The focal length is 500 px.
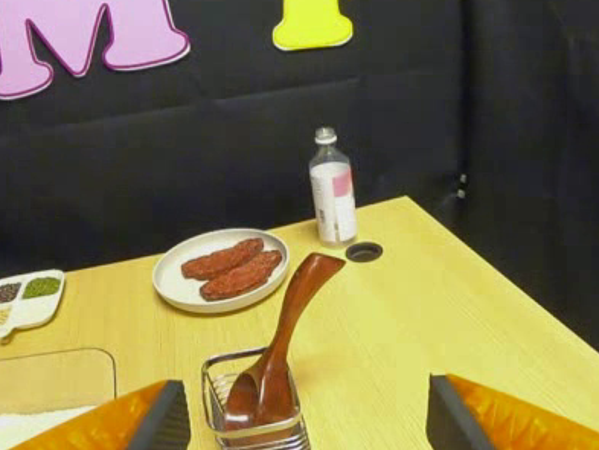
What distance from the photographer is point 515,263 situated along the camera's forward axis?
3.439ft

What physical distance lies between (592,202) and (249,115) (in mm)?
694

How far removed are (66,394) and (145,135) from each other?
52.2 centimetres

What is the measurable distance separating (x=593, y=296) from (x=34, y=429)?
1.005m

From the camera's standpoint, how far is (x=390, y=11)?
887 millimetres

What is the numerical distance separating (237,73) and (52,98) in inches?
13.14

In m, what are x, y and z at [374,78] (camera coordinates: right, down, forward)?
(0.151, -0.330, 0.936)

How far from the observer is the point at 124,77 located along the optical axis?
2.521ft

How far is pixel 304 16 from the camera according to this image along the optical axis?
2.738 ft

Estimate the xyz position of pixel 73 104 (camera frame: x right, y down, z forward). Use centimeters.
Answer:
(-38.9, -22.5, 75.6)

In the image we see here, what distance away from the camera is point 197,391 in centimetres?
49.0

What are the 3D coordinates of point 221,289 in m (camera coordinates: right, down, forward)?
(-0.105, 0.100, 0.656)

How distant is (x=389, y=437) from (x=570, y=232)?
722mm

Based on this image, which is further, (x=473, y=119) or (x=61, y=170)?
(x=473, y=119)

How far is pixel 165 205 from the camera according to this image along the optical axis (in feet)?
2.914

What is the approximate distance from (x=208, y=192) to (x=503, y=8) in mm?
740

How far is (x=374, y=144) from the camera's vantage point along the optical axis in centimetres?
99.4

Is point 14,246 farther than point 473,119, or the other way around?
point 473,119

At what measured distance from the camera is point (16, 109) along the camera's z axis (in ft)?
2.361

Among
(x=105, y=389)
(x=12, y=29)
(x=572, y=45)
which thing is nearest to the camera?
(x=105, y=389)

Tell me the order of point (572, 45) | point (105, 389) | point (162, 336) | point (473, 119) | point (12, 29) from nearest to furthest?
point (105, 389), point (162, 336), point (12, 29), point (572, 45), point (473, 119)

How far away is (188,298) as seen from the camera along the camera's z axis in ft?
2.159

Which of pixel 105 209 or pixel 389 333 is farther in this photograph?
pixel 105 209
